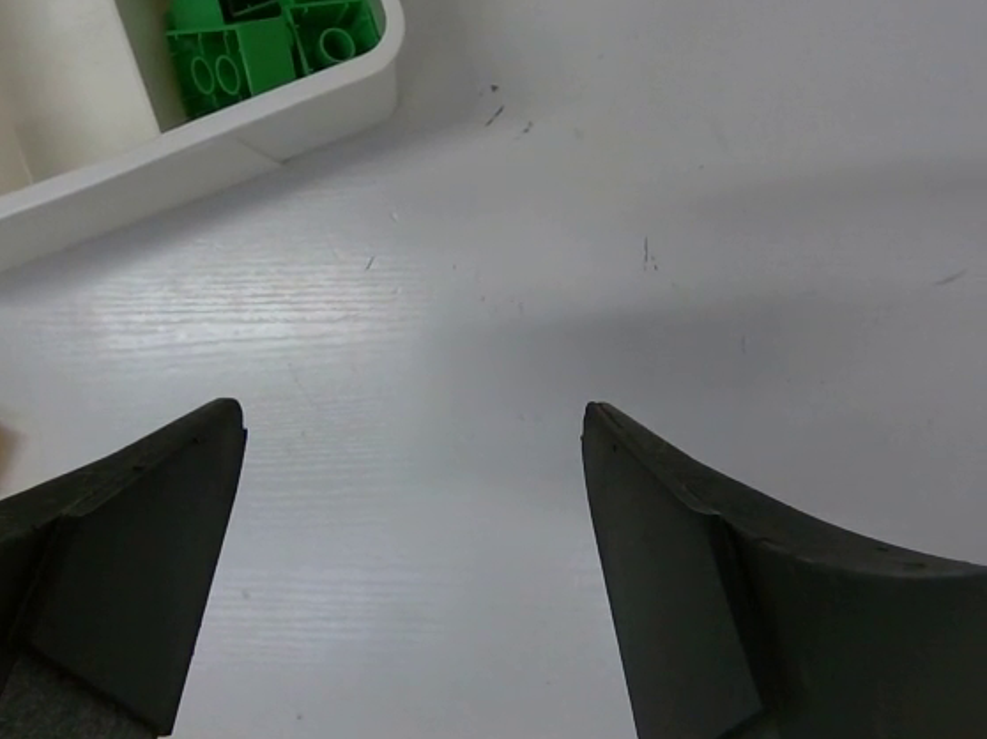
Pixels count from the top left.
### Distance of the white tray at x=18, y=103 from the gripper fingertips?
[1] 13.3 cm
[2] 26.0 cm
2

